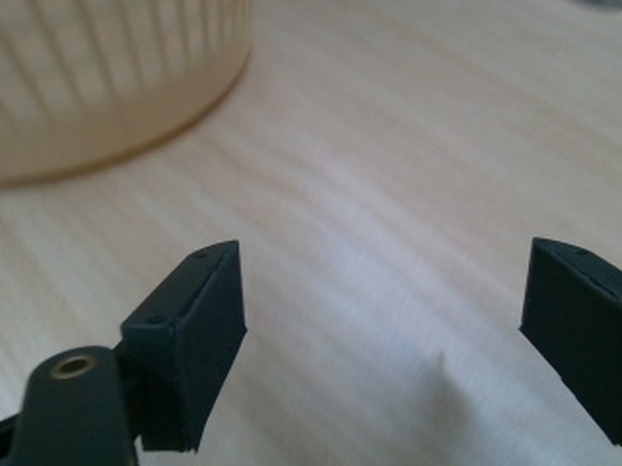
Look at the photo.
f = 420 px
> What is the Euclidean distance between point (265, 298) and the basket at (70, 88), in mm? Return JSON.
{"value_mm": 88}
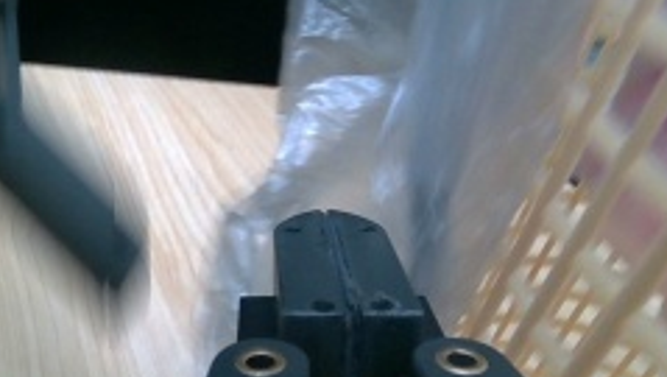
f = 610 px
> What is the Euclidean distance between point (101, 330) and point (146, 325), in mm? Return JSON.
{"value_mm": 19}
